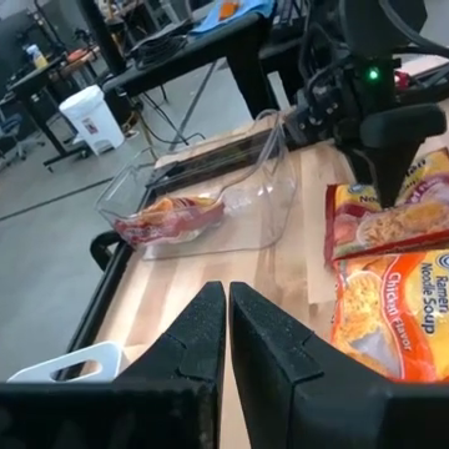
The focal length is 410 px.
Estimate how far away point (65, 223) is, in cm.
338.8
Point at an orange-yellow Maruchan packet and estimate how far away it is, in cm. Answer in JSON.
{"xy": [408, 323], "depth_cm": 29.7}
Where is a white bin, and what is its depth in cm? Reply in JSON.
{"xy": [84, 107], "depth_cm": 406.9}
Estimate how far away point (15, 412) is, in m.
0.04
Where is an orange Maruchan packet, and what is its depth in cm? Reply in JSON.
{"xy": [433, 216], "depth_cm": 38.3}
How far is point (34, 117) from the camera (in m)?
4.72
